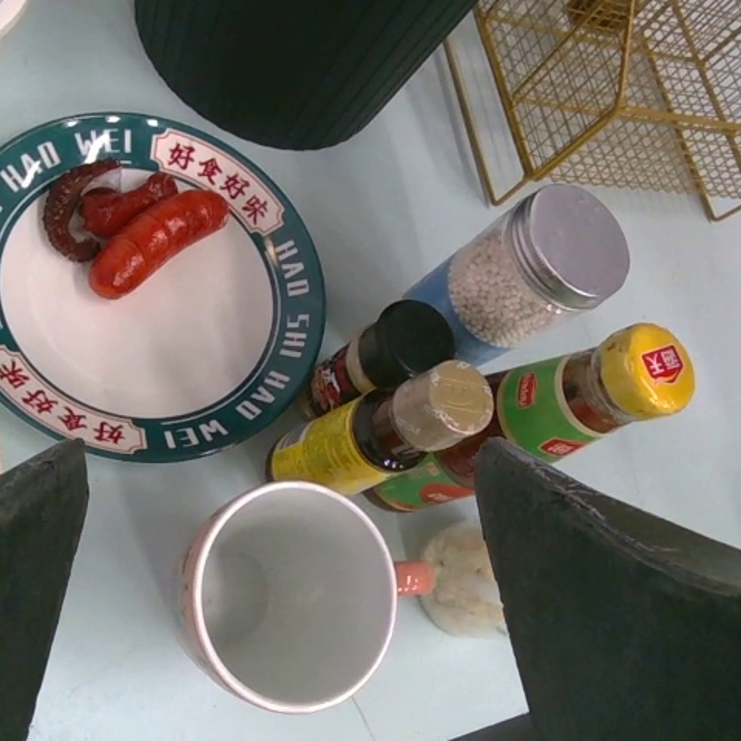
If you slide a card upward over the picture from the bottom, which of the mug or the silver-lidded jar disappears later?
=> The silver-lidded jar
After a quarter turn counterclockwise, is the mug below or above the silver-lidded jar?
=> Below
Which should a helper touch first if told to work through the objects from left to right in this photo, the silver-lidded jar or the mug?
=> The mug
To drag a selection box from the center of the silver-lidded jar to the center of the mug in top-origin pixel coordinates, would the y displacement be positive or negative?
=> Positive
